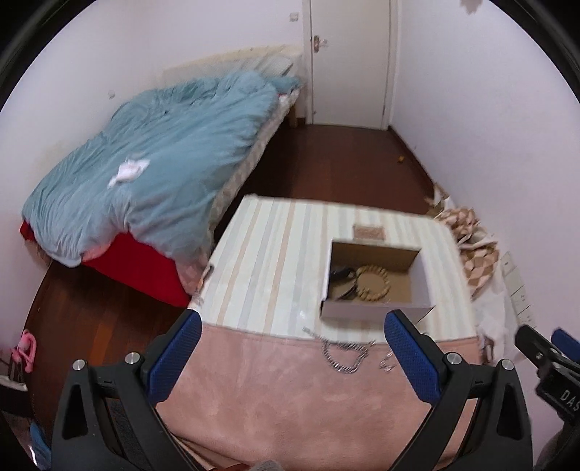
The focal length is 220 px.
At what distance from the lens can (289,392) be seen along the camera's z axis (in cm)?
28.2

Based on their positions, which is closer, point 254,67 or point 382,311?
point 382,311

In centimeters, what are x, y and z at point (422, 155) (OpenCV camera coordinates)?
(103.1, -70.7, 143.0)

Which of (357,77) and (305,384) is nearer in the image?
(305,384)

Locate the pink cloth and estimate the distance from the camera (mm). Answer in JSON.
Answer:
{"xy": [290, 391], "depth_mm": 283}

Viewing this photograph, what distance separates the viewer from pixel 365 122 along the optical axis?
83.25 inches

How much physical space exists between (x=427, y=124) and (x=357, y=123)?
1040mm

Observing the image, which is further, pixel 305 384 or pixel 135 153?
pixel 135 153

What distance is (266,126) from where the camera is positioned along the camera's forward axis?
1000 millimetres

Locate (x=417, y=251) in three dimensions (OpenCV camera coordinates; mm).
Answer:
(234, 10, 366)

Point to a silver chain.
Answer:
[342, 352]

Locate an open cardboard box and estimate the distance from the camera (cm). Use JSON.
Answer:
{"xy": [376, 312], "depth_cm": 31.8}

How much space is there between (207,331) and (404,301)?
0.361m

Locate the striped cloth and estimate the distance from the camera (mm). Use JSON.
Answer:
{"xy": [268, 253], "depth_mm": 462}

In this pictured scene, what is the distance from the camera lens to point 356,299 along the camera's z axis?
38.2cm

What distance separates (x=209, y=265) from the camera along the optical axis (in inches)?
17.58

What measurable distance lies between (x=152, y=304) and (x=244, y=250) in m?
0.709

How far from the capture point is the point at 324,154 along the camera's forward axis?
5.556ft

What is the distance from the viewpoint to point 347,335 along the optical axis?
340 millimetres

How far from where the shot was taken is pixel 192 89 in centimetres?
137.5

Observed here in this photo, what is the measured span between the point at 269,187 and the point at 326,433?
1343mm
